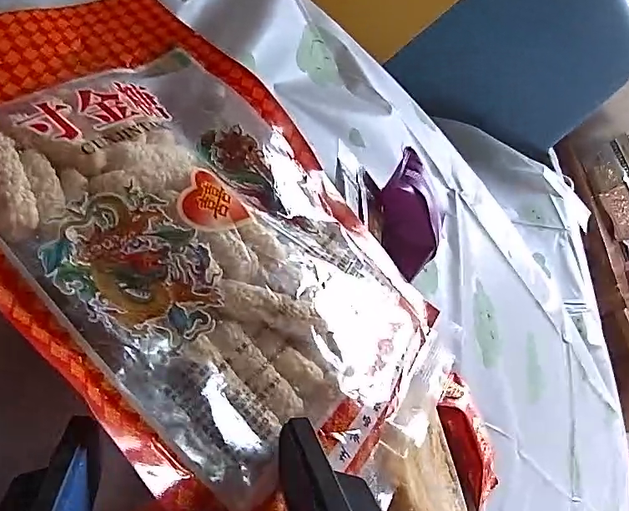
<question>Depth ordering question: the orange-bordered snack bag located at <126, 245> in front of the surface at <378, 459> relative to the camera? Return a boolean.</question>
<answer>true</answer>
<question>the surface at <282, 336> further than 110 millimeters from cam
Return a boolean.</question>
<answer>true</answer>
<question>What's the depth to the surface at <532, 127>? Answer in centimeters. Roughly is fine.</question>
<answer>approx. 97 centimeters</answer>
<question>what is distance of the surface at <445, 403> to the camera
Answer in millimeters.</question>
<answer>approx. 255 millimeters</answer>
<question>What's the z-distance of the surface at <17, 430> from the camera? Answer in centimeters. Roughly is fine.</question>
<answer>approx. 11 centimeters</answer>
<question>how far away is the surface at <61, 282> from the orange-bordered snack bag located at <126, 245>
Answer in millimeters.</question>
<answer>approx. 21 millimeters</answer>
